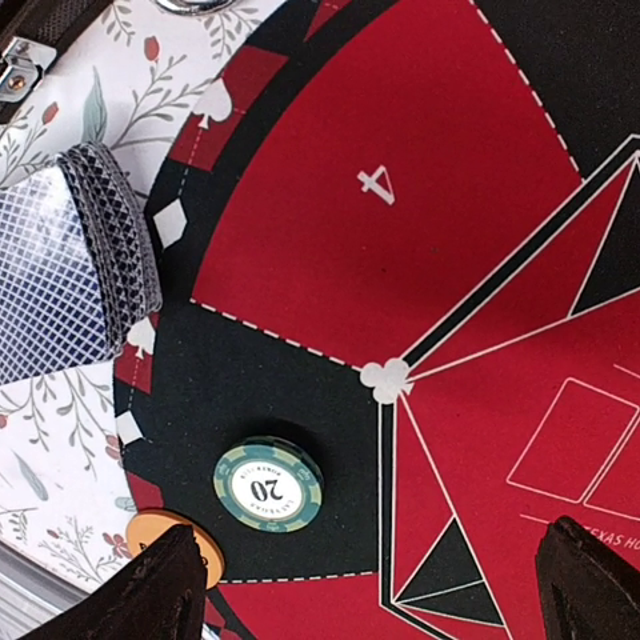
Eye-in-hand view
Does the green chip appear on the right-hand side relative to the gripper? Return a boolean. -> false
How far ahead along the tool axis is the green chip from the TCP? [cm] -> roughly 4.8 cm
